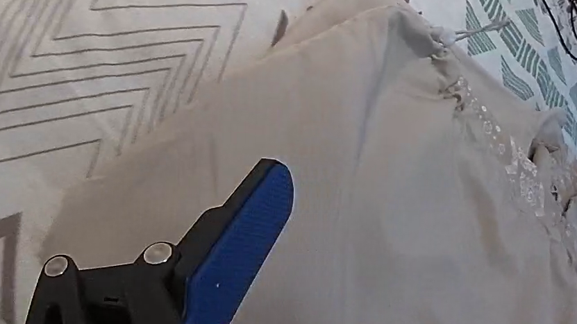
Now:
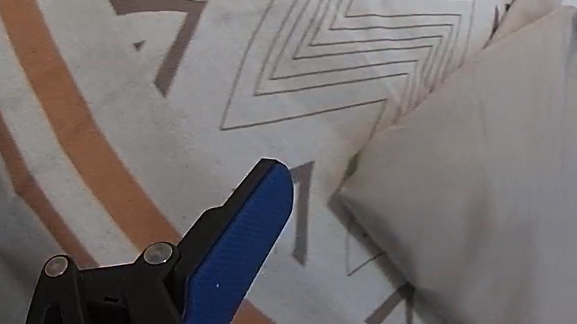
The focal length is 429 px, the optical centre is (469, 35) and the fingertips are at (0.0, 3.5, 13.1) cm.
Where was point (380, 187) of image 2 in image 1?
[85, 244]
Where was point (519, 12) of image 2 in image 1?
[321, 15]
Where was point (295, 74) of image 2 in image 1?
out of view
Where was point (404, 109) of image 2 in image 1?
[124, 149]
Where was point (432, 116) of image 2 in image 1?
[144, 159]
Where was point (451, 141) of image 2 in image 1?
[169, 190]
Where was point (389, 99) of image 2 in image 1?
[104, 139]
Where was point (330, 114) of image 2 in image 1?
[36, 158]
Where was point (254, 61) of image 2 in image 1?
out of view
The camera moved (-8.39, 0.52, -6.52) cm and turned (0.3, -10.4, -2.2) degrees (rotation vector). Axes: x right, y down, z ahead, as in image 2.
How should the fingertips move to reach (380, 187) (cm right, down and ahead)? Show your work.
In image 1: (85, 244)
Lens distortion: too large to triangulate
Depth by eye ≈ 17.8 cm
Right of the camera ≈ -4.0 cm
Down from the camera ≈ 6.7 cm
From the fingertips = (right, down, depth) - fingertips = (-4.0, 6.7, 17.8) - (0.0, 3.5, 13.1) = (-4.0, 3.2, 4.7) cm
Between the fingers? no
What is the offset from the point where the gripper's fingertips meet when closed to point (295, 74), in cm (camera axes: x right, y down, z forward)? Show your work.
In image 1: out of view, so can't triangulate
Depth by eye ≈ 17.5 cm
Right of the camera ≈ -7.6 cm
Down from the camera ≈ 1.7 cm
From the fingertips = (right, down, depth) - fingertips = (-7.6, 1.7, 17.5) - (0.0, 3.5, 13.1) = (-7.6, -1.8, 4.4) cm
Between the fingers? no
